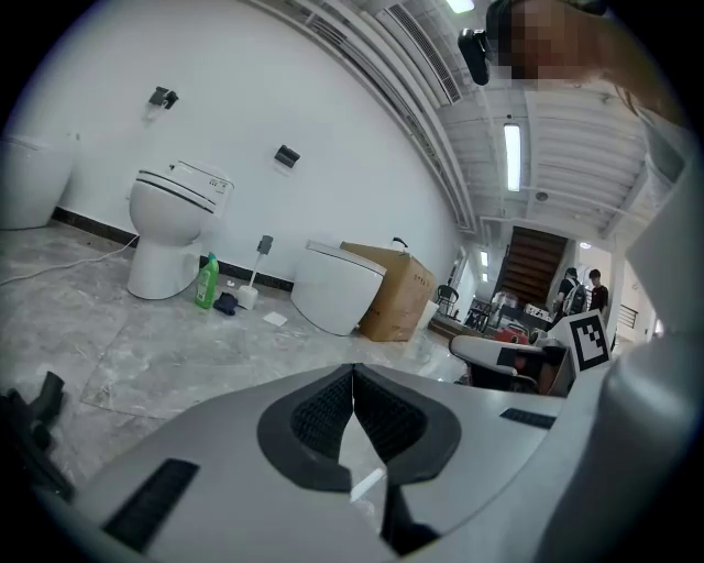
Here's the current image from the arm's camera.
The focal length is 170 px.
The z-distance from the camera to the surface at [296, 216] is one thousand three hundred sixty-eight millimetres.
The z-distance from the camera to the surface at [483, 360] is one hundred thirty-nine millimetres.
The z-distance from the camera to the surface at [209, 274] is five hundred sixty-eight millimetres.
